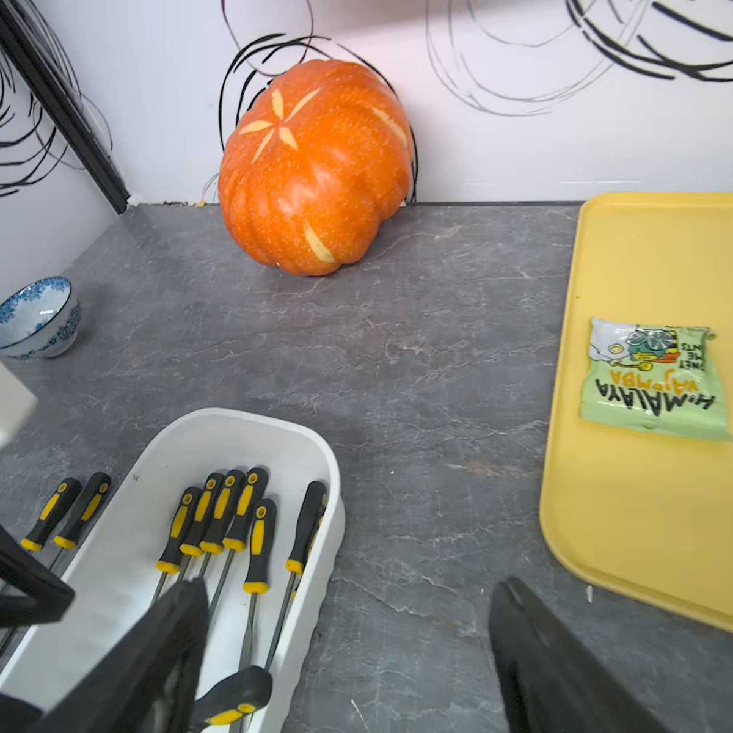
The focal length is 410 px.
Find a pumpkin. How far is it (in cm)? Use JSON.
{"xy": [317, 164], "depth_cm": 39.1}
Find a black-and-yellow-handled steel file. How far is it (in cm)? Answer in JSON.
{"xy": [68, 490], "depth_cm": 38.2}
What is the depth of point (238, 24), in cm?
51.3
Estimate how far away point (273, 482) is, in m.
0.34
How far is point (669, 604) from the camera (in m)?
0.23
